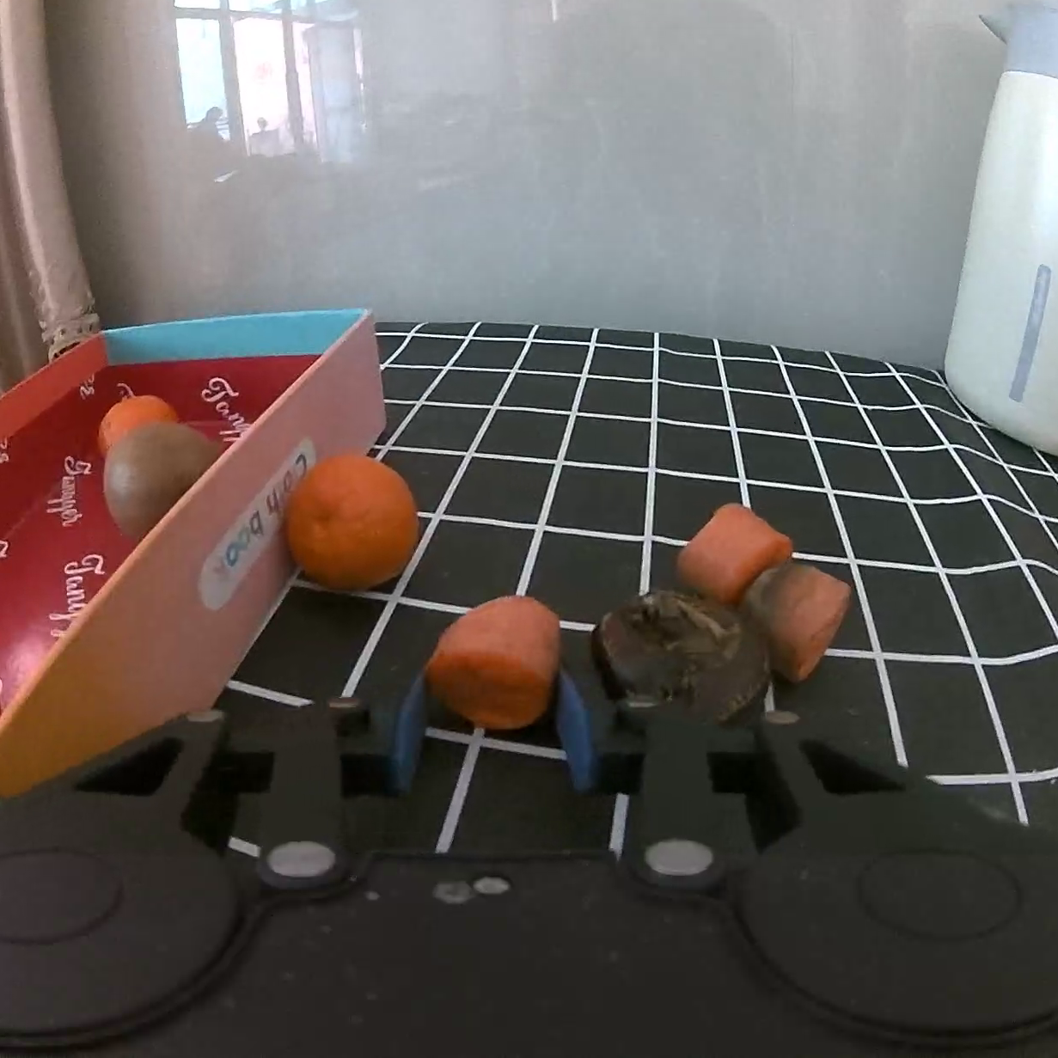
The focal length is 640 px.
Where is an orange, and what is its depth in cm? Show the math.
Position in the image: (351, 512)
Endpoints: (351, 455), (351, 590)
Span in pixels = 590 - 455 = 135 px
Actual span ≈ 4.2 cm
Depth = focal length · actual span / span in pixels = 640 · 4.2 / 135 = 19.9 cm
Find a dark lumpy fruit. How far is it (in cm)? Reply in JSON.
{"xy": [695, 652], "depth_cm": 14.7}
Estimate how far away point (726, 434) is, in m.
0.29
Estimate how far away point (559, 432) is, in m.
0.29
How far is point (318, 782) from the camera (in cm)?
7.1
